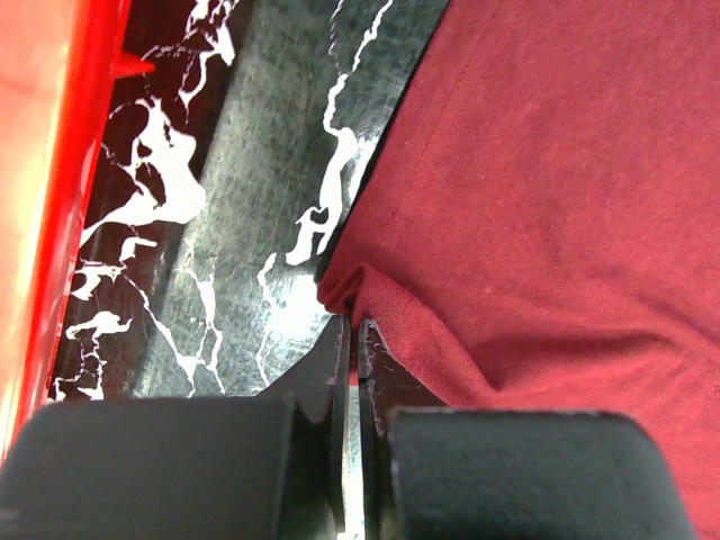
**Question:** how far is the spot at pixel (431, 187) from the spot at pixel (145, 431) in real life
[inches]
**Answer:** 5.6 inches

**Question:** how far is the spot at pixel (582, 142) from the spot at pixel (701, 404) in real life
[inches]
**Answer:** 6.5 inches

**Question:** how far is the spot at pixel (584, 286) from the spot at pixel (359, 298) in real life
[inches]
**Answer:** 3.9 inches

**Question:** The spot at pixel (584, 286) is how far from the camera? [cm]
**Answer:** 18.8 centimetres

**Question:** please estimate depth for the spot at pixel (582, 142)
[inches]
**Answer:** 6.5 inches

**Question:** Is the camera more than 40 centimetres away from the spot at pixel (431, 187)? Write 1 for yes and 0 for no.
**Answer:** 0

